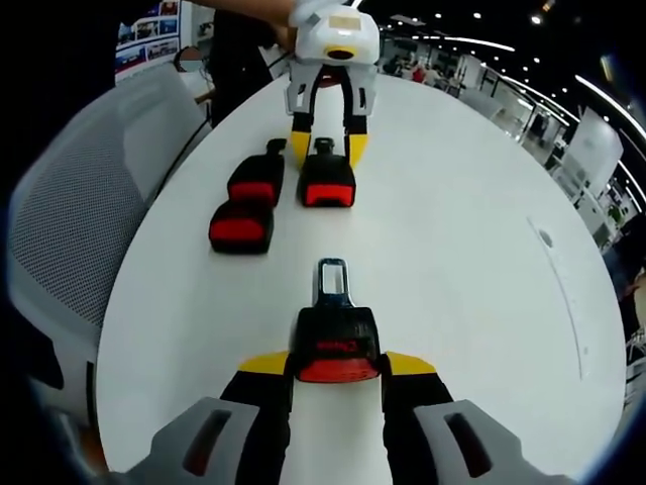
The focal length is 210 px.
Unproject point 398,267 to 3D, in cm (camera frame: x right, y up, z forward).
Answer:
(5.8, -1.5, 17.8)

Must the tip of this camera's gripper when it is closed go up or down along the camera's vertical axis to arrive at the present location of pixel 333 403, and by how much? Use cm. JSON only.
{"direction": "down", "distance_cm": 3.8}

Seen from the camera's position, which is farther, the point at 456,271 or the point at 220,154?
the point at 220,154

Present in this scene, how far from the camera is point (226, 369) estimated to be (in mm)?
118

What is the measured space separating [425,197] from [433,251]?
8.3cm

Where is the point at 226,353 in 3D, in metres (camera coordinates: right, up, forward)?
(-0.073, -0.072, 0.125)

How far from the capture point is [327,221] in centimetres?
20.2

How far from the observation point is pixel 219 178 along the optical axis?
0.768 ft

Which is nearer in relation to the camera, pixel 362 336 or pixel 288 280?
pixel 362 336

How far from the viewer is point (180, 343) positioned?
12.2cm

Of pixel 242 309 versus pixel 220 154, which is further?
pixel 220 154

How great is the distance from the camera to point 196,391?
0.103 m

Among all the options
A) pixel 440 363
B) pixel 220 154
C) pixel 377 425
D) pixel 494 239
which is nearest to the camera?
pixel 377 425

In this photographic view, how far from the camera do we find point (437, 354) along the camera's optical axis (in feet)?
0.441

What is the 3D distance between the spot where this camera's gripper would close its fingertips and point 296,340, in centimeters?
2.8

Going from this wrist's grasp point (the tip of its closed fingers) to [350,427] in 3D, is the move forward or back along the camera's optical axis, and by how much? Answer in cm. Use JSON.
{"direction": "back", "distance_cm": 2.3}

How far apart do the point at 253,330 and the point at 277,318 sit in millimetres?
19

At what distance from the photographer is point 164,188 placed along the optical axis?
0.222m

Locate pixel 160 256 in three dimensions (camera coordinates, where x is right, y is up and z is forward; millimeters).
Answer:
(-168, -6, 162)

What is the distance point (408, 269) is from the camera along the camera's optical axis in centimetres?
17.8

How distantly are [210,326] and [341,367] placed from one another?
10.0 cm

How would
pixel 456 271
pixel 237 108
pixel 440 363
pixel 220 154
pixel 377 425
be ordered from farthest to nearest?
pixel 237 108 → pixel 220 154 → pixel 456 271 → pixel 440 363 → pixel 377 425

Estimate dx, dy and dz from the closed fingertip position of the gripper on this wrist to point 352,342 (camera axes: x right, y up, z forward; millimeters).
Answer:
(8, 11, -15)

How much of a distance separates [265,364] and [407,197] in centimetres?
22.3

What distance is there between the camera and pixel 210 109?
48.73 inches

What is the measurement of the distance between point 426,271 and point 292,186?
16.6 cm
